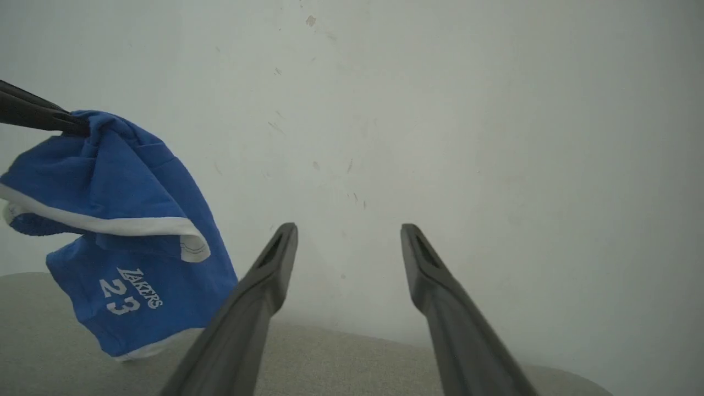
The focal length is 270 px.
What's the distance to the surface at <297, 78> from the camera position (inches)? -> 18.6 inches.
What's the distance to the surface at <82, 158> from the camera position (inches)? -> 8.0 inches.
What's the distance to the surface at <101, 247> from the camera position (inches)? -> 8.3 inches.
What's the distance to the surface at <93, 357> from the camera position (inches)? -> 12.2 inches.
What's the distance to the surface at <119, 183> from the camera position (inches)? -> 8.1 inches.
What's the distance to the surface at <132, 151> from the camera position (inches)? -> 8.7 inches.
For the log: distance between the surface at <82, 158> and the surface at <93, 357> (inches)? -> 10.4 inches.
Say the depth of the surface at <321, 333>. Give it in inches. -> 16.8 inches.
